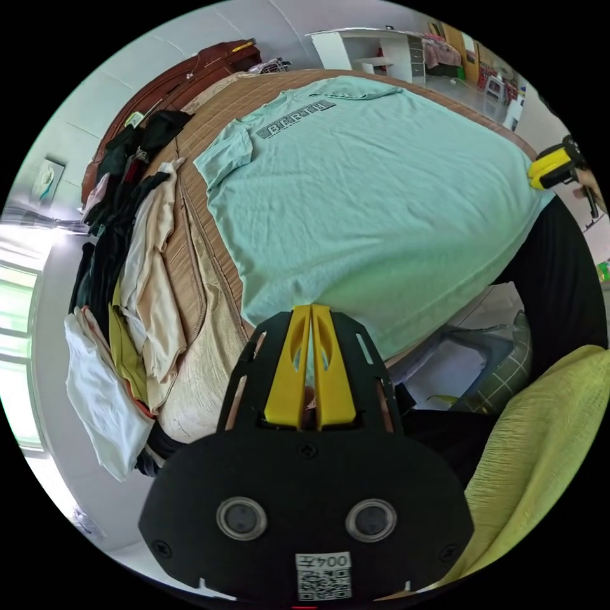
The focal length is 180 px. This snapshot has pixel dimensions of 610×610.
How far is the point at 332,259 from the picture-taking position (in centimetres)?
21.7

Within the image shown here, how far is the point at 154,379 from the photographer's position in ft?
1.074

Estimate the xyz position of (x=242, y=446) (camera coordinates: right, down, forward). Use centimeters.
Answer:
(-2.1, 4.3, 4.5)

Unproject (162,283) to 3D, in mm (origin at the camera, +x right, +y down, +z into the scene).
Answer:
(-365, -70, 357)

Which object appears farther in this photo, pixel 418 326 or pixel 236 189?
pixel 236 189

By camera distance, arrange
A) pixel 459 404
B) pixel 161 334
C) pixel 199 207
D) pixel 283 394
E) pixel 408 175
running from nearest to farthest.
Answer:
1. pixel 283 394
2. pixel 408 175
3. pixel 459 404
4. pixel 161 334
5. pixel 199 207

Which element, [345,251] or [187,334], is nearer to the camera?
[345,251]

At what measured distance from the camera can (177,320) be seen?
31.1 cm

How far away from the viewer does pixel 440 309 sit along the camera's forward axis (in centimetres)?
16.8

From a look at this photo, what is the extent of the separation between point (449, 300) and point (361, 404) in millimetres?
177

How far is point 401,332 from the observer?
179 mm

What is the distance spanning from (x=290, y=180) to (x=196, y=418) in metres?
0.458

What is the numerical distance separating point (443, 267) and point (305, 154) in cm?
33.2

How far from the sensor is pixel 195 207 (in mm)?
368

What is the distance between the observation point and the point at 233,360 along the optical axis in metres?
0.238

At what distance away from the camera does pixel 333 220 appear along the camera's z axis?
234 millimetres

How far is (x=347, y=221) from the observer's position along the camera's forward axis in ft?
0.741

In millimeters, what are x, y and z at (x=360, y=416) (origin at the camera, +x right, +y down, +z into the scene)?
(20, 41, 62)

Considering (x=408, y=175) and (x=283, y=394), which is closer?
(x=283, y=394)

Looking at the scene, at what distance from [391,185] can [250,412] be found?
12.16 inches

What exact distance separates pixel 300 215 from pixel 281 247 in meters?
0.060

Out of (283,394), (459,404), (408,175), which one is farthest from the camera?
(459,404)

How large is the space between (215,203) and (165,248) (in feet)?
0.697
